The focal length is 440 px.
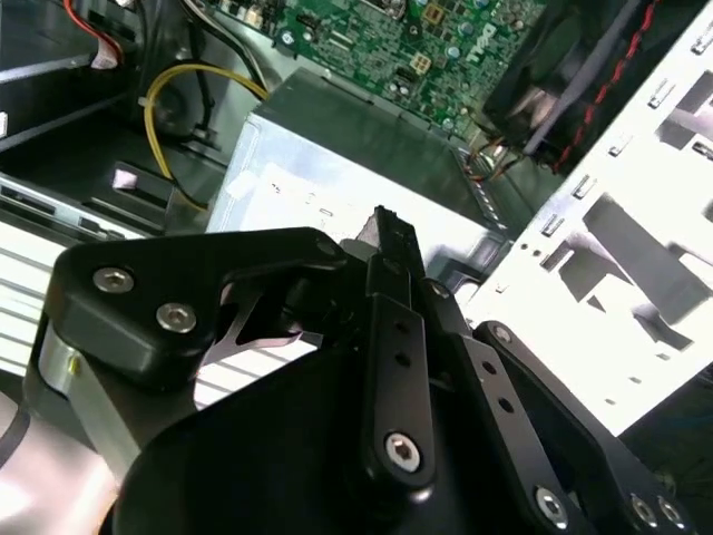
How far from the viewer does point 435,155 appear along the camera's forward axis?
0.294 metres

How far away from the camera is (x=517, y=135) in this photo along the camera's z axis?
234 millimetres

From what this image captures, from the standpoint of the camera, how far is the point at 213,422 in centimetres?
6.5

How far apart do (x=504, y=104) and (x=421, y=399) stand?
23.1 cm

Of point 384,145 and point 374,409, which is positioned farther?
point 384,145

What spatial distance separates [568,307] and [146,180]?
1.291ft

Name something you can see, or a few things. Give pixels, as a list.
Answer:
- yellow cable [148,114]

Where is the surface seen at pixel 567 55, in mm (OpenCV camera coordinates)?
(99, -98, 204)

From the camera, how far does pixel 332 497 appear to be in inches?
2.48

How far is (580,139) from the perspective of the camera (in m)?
0.191

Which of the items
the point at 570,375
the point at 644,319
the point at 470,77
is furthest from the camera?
the point at 570,375

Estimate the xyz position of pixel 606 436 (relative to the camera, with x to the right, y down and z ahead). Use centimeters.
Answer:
(5.5, 3.7, 9.5)

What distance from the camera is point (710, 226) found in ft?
1.242

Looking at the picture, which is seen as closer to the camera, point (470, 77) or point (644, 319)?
point (470, 77)

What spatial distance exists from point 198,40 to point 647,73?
28.6 cm

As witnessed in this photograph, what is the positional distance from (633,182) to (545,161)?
212 mm

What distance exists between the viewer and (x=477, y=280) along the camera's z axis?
22.8 cm

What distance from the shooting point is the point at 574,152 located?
19.4cm
